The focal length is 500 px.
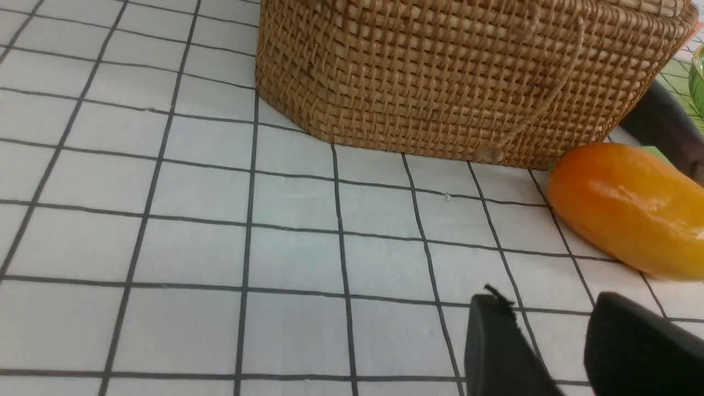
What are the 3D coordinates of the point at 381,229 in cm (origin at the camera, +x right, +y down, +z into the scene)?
(1.5, 1.5, 28.6)

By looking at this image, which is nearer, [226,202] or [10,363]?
[10,363]

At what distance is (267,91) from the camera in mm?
324

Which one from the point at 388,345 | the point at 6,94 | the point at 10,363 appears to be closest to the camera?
the point at 10,363

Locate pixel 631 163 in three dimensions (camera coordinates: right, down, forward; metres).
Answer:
(0.159, -0.023, 0.289)

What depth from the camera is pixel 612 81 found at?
292mm

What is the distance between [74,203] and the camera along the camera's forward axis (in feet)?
0.794

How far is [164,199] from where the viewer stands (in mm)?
258

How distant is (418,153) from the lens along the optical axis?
325mm

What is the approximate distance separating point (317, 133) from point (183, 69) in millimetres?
106

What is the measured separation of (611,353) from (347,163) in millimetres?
227

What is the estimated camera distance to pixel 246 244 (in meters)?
0.252

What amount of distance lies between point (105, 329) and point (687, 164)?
15.70 inches

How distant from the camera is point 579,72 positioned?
28.6 cm

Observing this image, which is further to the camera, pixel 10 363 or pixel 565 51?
pixel 565 51

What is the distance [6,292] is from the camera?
0.666ft

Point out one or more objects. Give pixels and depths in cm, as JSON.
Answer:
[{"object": "mango", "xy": [626, 209], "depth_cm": 28.2}]

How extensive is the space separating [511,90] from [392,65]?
7.4 centimetres
